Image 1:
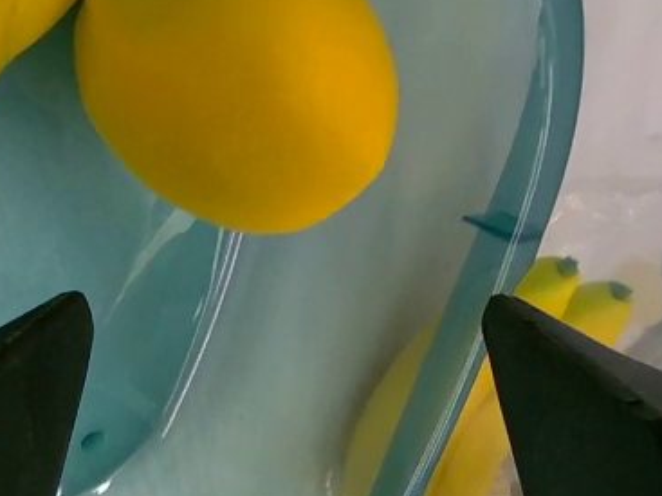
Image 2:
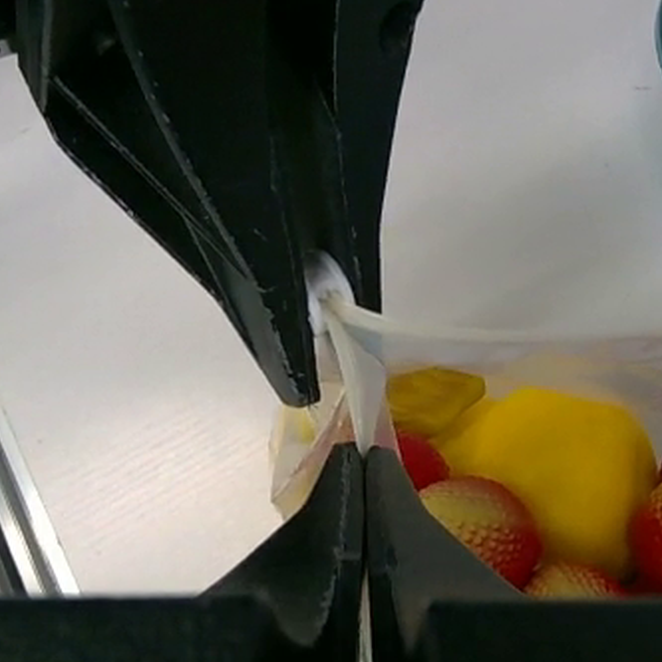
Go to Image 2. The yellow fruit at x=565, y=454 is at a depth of 8.8 inches.
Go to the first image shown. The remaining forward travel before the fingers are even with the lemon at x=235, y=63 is 1.2 inches.
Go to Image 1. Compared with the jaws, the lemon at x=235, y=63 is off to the left.
